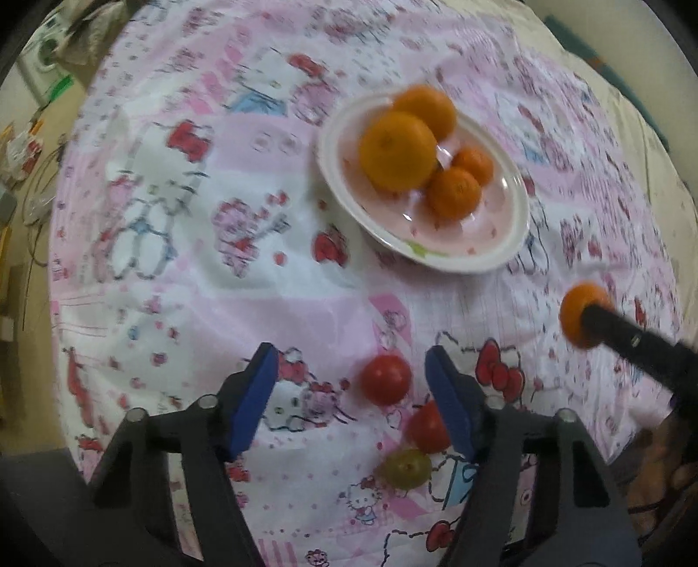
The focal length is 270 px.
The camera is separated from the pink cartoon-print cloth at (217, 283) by 15.3 cm.
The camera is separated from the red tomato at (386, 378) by 15.1 cm.
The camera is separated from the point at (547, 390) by 17.4 cm.
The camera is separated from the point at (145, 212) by 14.4 cm.
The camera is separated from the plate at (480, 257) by 18.9 cm.
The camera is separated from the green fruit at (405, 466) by 13.0 cm.
